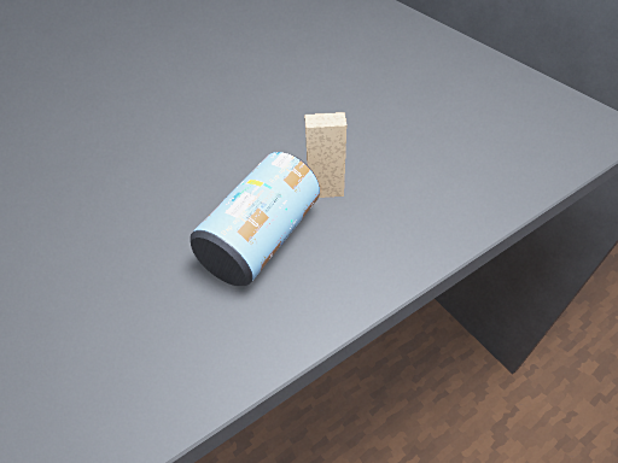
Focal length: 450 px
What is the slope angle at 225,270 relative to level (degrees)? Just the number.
90
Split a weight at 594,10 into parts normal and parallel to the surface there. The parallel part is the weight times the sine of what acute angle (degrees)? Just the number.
90
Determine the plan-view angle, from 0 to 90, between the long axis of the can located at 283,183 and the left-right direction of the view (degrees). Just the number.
59
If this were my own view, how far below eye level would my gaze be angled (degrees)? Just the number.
50
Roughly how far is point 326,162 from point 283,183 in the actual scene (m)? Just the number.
0.060
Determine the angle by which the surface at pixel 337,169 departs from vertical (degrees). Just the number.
0
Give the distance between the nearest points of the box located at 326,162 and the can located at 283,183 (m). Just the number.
0.009
